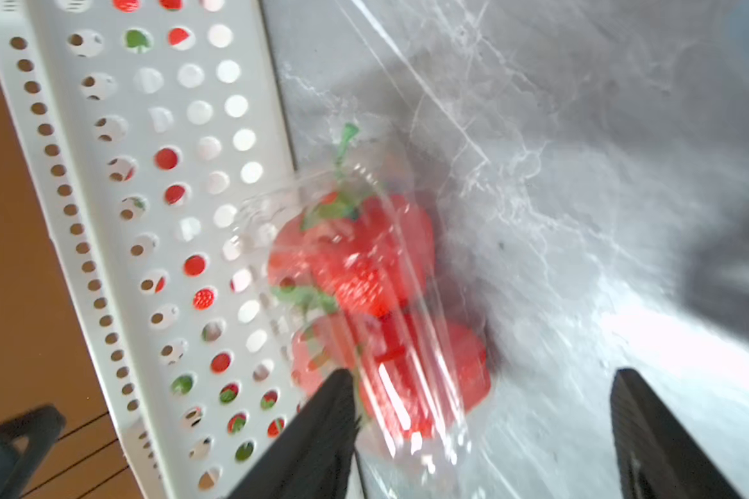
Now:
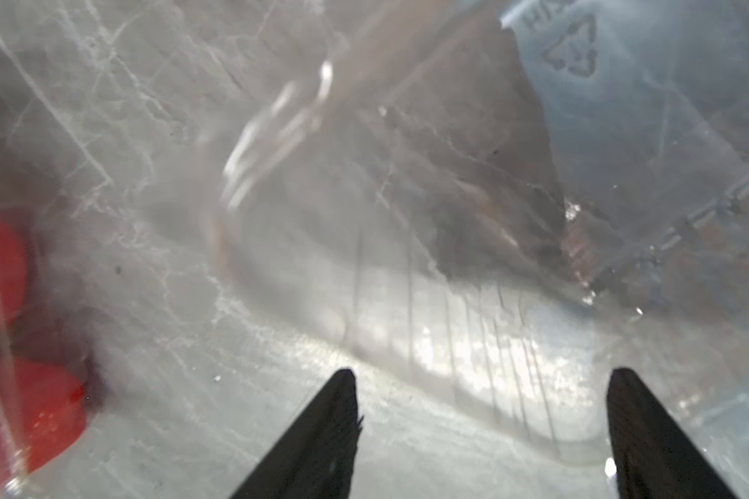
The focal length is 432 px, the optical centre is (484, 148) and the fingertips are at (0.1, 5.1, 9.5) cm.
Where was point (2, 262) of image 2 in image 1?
[425, 235]
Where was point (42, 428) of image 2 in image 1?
[464, 381]
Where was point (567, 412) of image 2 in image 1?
out of view
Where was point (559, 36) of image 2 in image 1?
out of view
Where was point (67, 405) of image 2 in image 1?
[478, 364]
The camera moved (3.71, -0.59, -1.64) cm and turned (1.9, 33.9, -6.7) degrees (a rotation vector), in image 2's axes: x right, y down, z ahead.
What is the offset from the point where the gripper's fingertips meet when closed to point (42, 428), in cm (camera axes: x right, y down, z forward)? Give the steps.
Same point in image 1: (464, 381)
Lens distortion: small
With the camera's turn undone = (464, 381) rotated by (-1.9, -33.9, 6.7) degrees = (119, 444)
Parallax in x = 119 − 42 = 77 px
Pixels from centre = 119 − 484 = -365 px
Depth = (focal length × move right − pixels from centre × move ahead) ÷ parallax = (432 × 3.71 − (-365) × (-1.64)) ÷ 77 = (1602.72 − 598.6) ÷ 77 = 1004.12 ÷ 77 = 13.0 cm
Right of the camera ≈ -13.4 cm
Down from the camera ≈ 7.9 cm
Offset = (right, down, depth) − fingertips = (-13.4, 7.9, 13.0) − (0.1, 5.1, 9.5) = (-13.5, 2.8, 3.5) cm
Is that point where the fingertips would close? no
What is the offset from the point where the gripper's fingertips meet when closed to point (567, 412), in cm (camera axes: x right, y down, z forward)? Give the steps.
Same point in image 1: out of view, so can't triangulate
Depth ≈ 12.1 cm
Right of the camera ≈ 2.3 cm
Down from the camera ≈ 6.9 cm
Offset = (right, down, depth) − fingertips = (2.3, 6.9, 12.1) − (0.1, 5.1, 9.5) = (2.2, 1.8, 2.6) cm
Is that point where the fingertips would close? no
